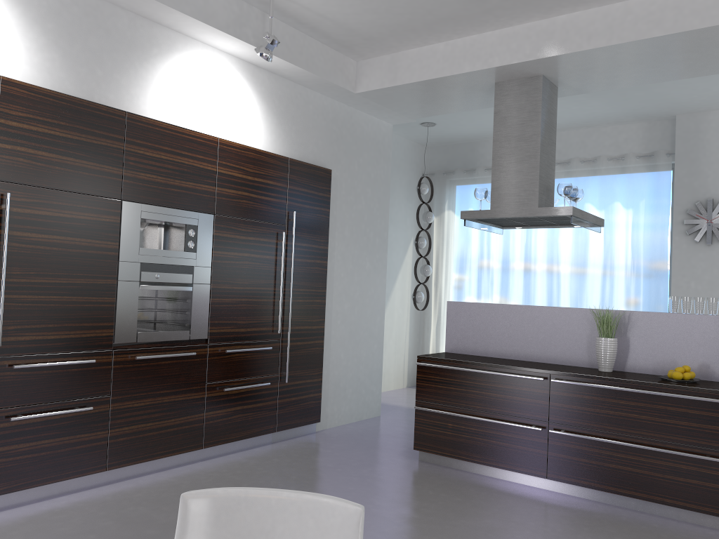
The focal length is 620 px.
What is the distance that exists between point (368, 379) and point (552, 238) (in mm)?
3123

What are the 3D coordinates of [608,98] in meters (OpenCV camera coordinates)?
(2.64, -1.81, 6.59)

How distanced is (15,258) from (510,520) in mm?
3337

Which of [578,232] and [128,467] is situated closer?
[128,467]

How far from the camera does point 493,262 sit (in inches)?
331

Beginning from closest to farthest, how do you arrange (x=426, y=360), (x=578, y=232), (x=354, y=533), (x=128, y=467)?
(x=354, y=533) → (x=128, y=467) → (x=426, y=360) → (x=578, y=232)

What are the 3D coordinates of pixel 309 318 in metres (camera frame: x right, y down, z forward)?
(-0.46, 0.45, 5.72)

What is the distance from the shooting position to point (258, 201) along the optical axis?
5172 mm

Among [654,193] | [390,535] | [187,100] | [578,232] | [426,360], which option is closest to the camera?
[390,535]

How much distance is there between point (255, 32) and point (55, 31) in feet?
4.85

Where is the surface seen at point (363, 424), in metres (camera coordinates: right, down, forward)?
(0.04, 1.57, 6.33)

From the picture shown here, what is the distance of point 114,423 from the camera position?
13.6 ft

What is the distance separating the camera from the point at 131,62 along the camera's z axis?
4272 millimetres

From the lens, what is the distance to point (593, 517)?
392 cm

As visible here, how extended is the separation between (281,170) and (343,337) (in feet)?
6.00

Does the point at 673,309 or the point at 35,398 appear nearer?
the point at 35,398

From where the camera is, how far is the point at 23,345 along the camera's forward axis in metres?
3.66

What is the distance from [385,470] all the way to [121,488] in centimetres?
188

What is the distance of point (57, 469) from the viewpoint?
384cm

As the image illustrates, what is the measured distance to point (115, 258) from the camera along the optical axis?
13.6 ft

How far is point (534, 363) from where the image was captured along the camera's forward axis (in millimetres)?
4867

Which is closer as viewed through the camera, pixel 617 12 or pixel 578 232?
pixel 617 12

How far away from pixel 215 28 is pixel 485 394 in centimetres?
334
